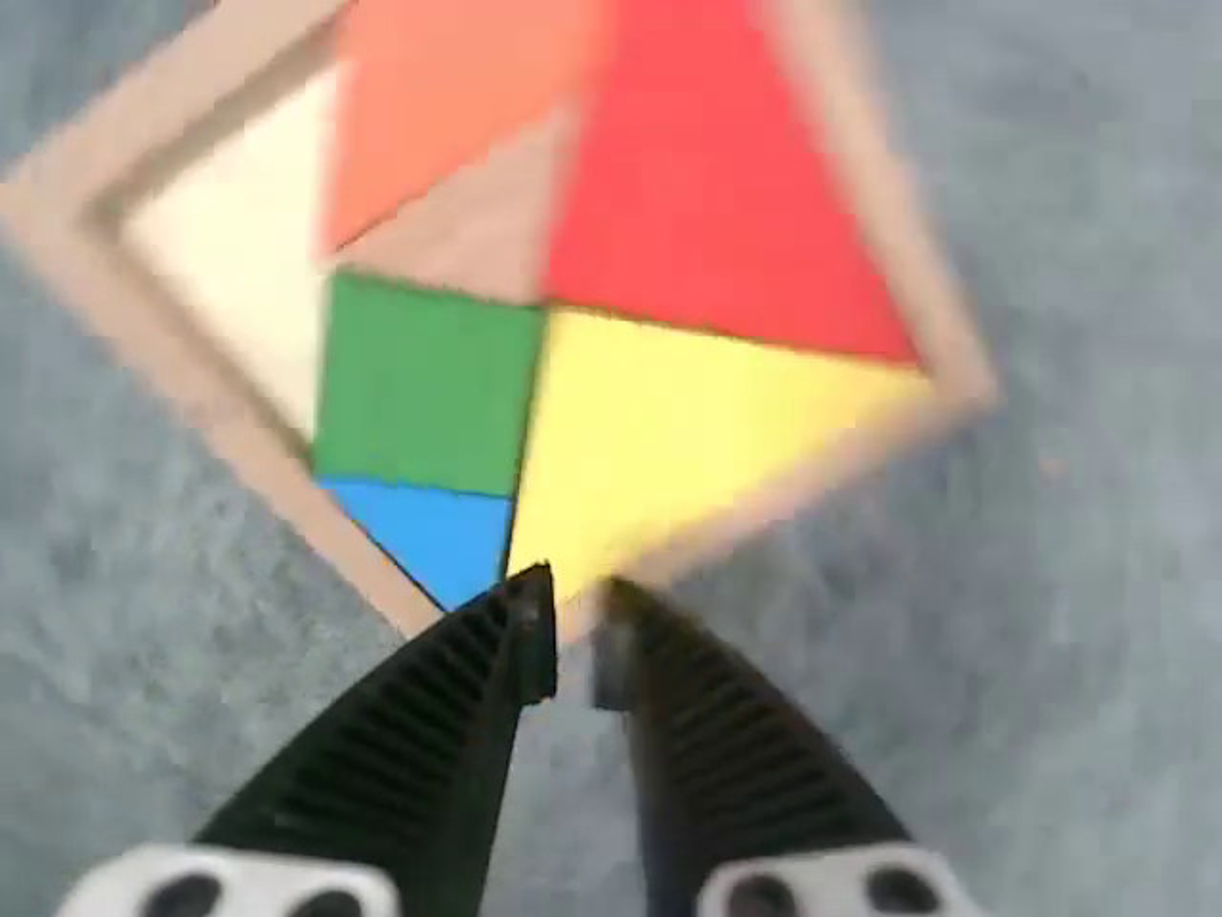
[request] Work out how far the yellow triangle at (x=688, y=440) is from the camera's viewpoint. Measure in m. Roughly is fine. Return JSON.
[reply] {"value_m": 0.16}
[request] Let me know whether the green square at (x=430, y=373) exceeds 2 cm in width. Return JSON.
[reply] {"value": true}
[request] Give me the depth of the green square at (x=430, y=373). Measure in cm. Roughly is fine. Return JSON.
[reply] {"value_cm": 15}
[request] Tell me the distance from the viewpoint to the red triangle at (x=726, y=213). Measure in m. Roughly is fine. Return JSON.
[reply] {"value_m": 0.14}
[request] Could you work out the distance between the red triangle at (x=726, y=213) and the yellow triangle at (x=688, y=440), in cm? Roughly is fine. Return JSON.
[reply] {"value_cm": 4}
